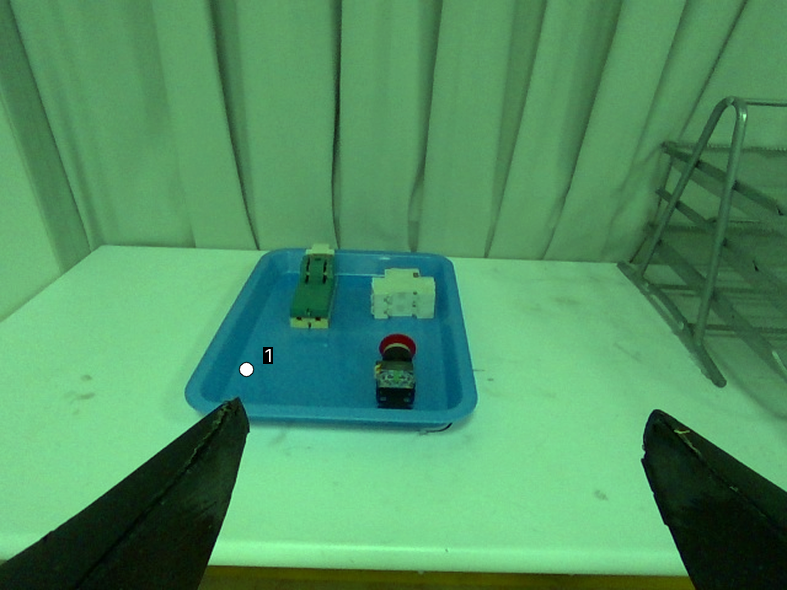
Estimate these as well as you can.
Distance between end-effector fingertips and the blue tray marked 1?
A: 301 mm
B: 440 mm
B
